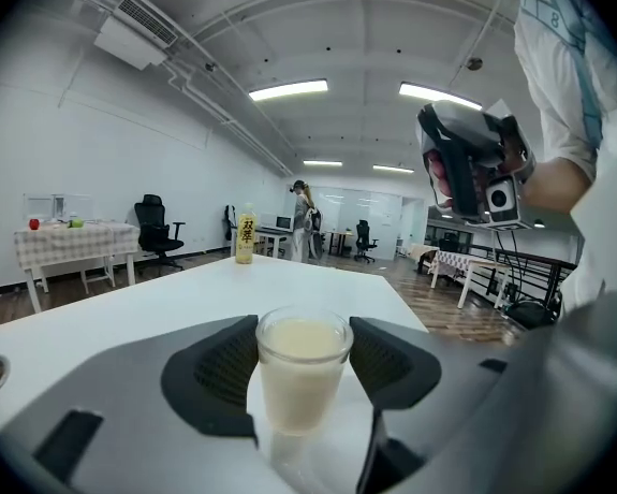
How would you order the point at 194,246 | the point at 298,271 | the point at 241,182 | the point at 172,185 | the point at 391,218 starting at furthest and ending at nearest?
1. the point at 391,218
2. the point at 241,182
3. the point at 194,246
4. the point at 172,185
5. the point at 298,271

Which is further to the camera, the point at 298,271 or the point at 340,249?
the point at 340,249

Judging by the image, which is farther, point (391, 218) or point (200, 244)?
point (391, 218)

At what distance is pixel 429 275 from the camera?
3.842 m

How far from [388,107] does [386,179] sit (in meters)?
2.755

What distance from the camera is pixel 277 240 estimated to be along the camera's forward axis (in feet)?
6.958

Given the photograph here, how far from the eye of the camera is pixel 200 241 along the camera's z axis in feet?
9.587

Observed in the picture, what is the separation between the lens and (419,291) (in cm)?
268.3

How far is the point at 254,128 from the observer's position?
3.454 metres

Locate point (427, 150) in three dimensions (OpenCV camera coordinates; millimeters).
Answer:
(122, -97, 129)

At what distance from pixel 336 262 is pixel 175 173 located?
13.228 ft

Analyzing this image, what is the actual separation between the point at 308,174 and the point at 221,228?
3639 mm

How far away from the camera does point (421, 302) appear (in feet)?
7.323

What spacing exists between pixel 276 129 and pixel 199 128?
5.361 feet

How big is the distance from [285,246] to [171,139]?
3898 mm

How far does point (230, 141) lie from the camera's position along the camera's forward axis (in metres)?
3.092

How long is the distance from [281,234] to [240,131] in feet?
8.543

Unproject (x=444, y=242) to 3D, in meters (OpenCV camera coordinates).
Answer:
(3.115, -0.095, 3.089)

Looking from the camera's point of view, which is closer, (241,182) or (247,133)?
(247,133)

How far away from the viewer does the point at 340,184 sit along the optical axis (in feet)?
17.791

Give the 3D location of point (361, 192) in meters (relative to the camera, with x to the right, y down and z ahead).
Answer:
(1.842, -1.891, 5.357)

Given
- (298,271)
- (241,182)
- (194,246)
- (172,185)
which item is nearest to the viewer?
(298,271)

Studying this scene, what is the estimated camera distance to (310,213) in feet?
7.724
